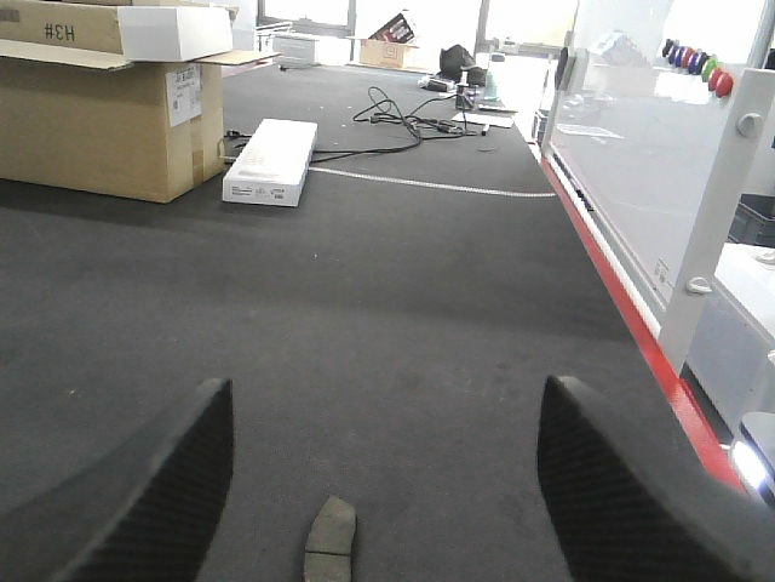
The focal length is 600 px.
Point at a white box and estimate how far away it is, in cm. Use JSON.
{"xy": [268, 175], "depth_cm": 113.2}
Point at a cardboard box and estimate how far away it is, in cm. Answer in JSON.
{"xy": [105, 124], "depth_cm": 101.4}
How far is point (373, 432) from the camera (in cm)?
56.5
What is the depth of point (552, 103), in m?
1.780
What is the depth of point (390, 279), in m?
0.875
